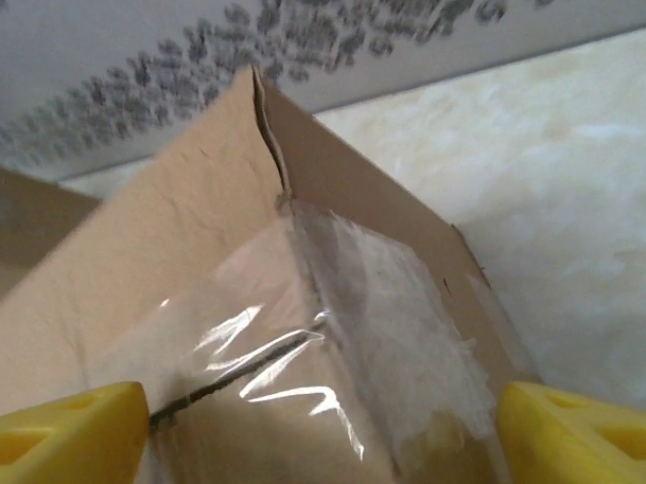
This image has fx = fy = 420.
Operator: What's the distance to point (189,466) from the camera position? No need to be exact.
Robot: I'd say 8 centimetres.
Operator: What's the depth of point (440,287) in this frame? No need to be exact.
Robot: Approximately 14 centimetres.
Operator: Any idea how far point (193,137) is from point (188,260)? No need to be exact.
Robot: It's about 3 centimetres.
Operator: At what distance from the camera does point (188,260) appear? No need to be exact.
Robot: It's roughly 10 centimetres from the lens.
